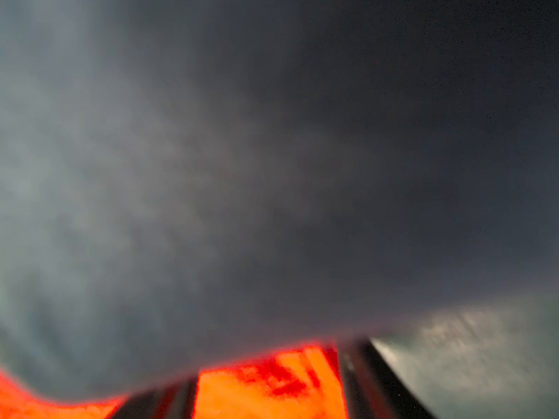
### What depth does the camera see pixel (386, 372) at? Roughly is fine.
3 inches or so.

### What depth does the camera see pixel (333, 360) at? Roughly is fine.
4 inches or so.

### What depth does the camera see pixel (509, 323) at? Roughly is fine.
3 inches or so.

